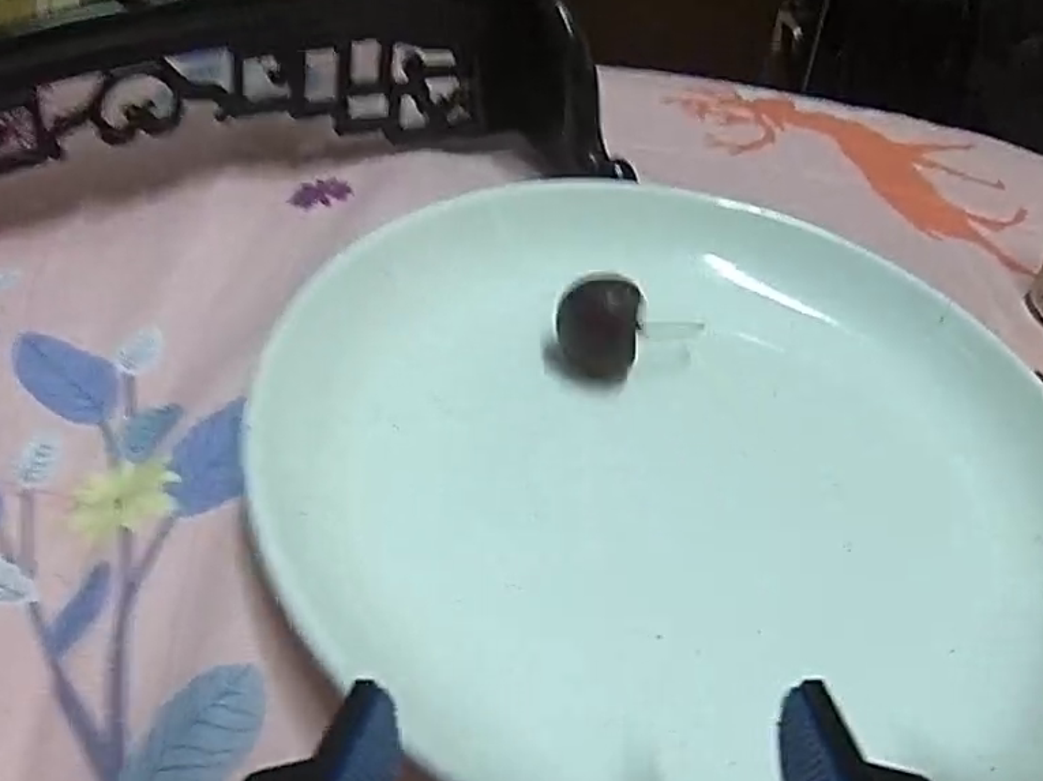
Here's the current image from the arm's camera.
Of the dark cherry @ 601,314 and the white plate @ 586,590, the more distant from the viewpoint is the dark cherry.
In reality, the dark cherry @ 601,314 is 27mm wide.
